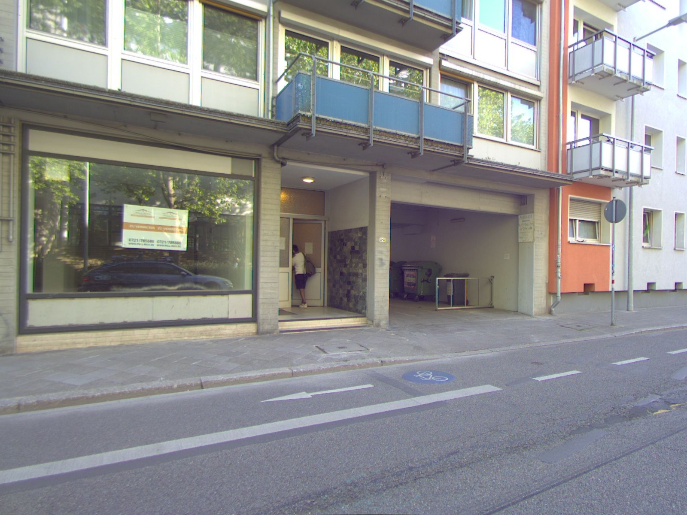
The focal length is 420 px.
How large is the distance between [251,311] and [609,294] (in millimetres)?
11792

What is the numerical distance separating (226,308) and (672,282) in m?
16.4

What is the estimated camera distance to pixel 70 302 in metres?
7.08

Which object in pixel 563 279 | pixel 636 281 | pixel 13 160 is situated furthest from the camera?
pixel 636 281

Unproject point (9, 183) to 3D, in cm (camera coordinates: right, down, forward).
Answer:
(-494, -106, 666)

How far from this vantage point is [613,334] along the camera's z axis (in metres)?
9.08

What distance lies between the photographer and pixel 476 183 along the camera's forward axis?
1086 centimetres

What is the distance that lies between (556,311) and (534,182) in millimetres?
3637

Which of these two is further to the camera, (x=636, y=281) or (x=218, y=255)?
(x=636, y=281)

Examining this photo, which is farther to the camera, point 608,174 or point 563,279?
point 563,279

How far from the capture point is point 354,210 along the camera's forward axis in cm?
1021

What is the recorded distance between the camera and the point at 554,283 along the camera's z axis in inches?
461

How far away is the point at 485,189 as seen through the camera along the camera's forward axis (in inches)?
460

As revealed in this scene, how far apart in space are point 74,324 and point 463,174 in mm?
8688

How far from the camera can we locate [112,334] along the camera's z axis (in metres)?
7.29

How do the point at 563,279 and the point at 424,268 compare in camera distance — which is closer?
the point at 563,279

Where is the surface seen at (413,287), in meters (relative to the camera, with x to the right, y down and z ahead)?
(2.56, 1.03, 15.19)

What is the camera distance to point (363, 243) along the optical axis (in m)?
9.59

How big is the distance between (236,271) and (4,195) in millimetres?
3961

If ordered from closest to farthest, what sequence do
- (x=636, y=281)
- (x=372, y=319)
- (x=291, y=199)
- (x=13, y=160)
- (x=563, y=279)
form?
(x=13, y=160) → (x=372, y=319) → (x=291, y=199) → (x=563, y=279) → (x=636, y=281)

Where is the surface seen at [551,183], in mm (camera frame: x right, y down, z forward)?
(5889, -2019, 11598)

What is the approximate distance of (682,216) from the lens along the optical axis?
15.2 meters

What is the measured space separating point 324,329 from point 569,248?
821 centimetres
